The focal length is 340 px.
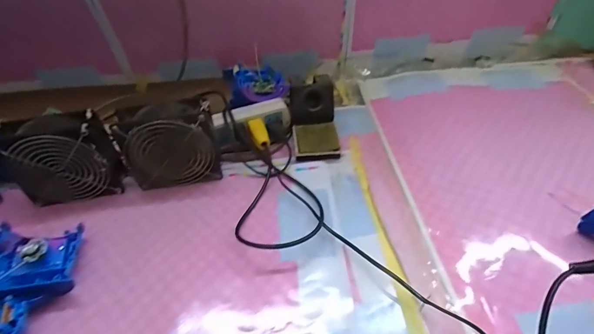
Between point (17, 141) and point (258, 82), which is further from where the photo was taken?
point (258, 82)

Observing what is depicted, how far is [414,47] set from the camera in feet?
2.193

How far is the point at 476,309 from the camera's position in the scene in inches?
14.41

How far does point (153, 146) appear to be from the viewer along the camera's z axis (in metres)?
0.440

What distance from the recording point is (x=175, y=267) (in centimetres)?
40.6

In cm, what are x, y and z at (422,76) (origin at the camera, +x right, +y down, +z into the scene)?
(24.9, -18.0, 68.1)

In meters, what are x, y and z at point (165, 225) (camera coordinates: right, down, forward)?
(-0.173, 0.076, 0.452)

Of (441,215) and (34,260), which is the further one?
(441,215)

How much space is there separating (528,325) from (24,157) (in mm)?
595

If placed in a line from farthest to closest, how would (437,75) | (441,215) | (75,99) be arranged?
(437,75)
(75,99)
(441,215)

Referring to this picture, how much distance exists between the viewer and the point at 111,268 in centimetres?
40.6

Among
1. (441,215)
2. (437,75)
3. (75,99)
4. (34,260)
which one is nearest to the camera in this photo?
(34,260)

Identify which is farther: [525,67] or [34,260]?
[525,67]

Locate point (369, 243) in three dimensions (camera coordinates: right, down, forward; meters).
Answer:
(0.089, 0.094, 0.423)

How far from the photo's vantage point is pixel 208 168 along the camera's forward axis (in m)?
0.492

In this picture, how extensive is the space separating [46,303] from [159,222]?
0.143 meters

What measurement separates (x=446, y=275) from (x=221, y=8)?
0.559 metres

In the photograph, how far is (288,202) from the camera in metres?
0.471

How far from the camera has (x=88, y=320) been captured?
366mm

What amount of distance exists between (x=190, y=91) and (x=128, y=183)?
201 millimetres

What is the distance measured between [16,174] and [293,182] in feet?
1.184

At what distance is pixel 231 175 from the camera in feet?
1.705

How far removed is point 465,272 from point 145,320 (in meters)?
0.360
